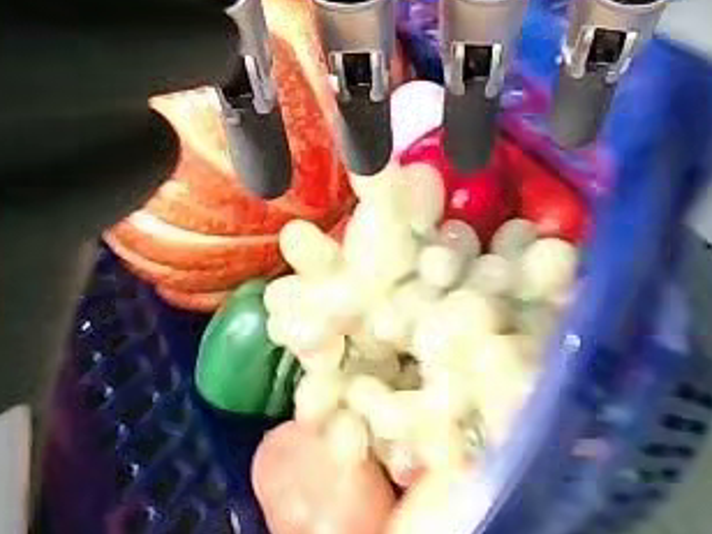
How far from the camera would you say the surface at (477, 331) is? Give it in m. 0.313 m
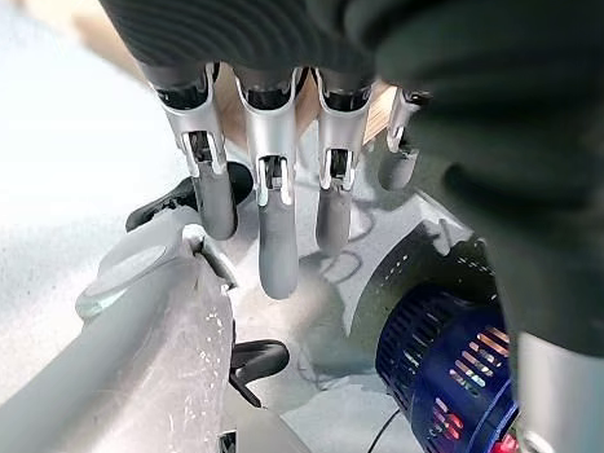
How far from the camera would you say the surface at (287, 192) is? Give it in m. 0.177 m
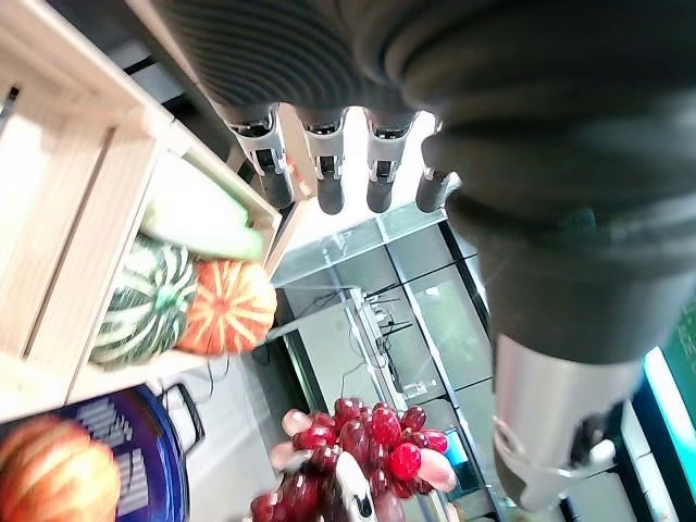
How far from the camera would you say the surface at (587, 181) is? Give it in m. 0.049 m
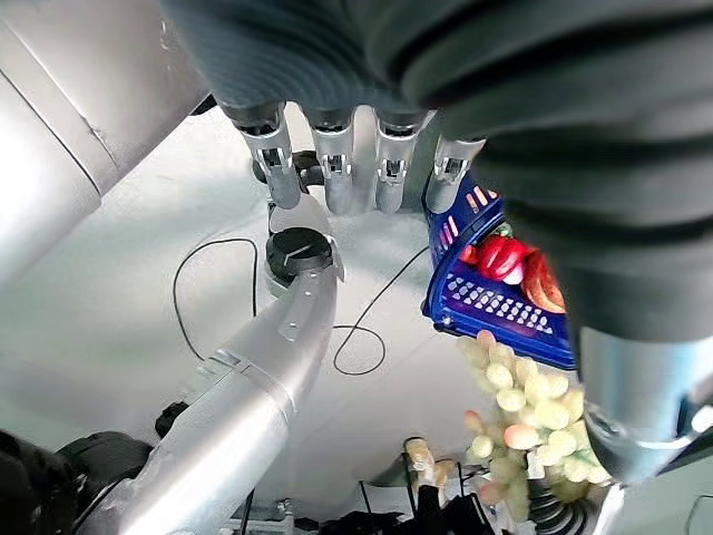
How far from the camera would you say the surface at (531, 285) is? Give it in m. 0.674 m
